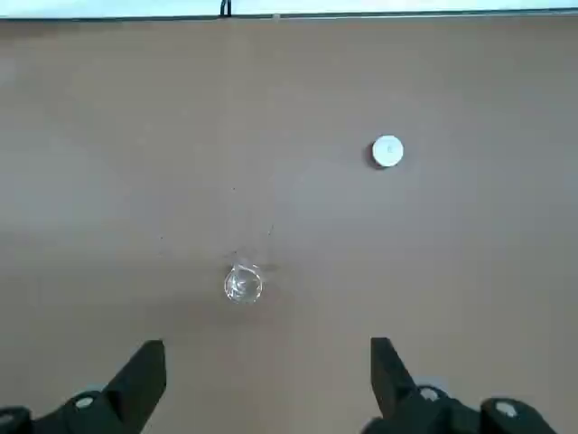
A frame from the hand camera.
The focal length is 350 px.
What is the direct line distance between pixel (x=155, y=338) and pixel (x=210, y=31) (millimetres)? Roughly is fine.
approx. 560 mm

how far away is pixel (x=68, y=283) from pixel (x=538, y=336)
Use millimetres. Roughly is fine.
approx. 850 mm

please estimate depth for pixel (x=68, y=283)
Use millimetres. Roughly is fine.
approx. 625 mm

Give the depth of pixel (x=99, y=212) relative to the camera. Use millimetres. Roughly is fine.
approx. 624 mm

how far pixel (x=458, y=284) from pixel (x=178, y=372)
Use millimetres. Roughly is fine.
approx. 527 mm

please estimate depth for pixel (x=210, y=31)
Use millimetres. Roughly is fine.
approx. 621 mm

I'm checking: pixel (x=155, y=338) further than 2000 mm from the camera? Answer yes or no.
no

If I'm looking through this camera, how far away is pixel (x=458, y=284) (millimetres)? Roughly is fine.
approx. 622 mm

